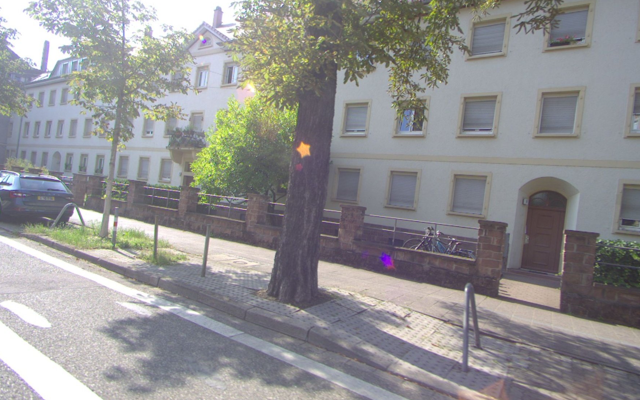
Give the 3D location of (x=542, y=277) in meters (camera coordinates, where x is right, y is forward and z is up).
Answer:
(7.77, 12.17, -2.59)

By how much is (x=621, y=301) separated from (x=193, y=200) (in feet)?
42.6

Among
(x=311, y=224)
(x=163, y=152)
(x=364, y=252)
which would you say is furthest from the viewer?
(x=163, y=152)

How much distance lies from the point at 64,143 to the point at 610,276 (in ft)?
133

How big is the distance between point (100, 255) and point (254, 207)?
5122 mm

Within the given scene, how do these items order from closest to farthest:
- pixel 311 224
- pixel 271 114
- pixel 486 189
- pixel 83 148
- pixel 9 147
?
pixel 311 224
pixel 271 114
pixel 486 189
pixel 83 148
pixel 9 147

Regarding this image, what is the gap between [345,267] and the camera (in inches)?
370

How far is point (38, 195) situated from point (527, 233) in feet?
53.7

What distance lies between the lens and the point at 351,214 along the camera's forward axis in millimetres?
9766

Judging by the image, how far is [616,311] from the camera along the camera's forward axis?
641 cm

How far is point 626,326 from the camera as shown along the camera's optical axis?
631cm

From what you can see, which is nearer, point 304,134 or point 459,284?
point 304,134

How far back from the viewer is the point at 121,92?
9.11 meters

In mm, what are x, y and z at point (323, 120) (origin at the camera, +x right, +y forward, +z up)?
(62, 5161, 1090)

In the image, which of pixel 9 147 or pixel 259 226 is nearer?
pixel 259 226

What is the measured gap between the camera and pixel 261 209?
11794mm

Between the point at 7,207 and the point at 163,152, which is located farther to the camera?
the point at 163,152

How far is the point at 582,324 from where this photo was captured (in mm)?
6085

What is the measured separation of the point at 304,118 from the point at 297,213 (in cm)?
133

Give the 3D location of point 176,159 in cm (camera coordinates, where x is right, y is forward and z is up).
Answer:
(-932, 2359, 249)

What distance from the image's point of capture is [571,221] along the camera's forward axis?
478 inches

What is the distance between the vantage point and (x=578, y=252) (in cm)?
690

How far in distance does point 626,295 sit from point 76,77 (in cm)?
1184
